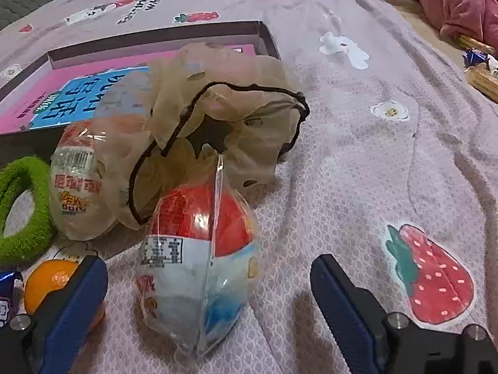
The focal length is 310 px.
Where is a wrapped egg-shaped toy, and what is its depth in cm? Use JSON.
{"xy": [195, 266], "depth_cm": 10.0}
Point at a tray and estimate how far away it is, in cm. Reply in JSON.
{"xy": [15, 134], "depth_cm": 19.0}
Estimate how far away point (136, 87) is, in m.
0.137
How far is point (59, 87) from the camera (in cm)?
32.9
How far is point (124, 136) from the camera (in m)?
0.135
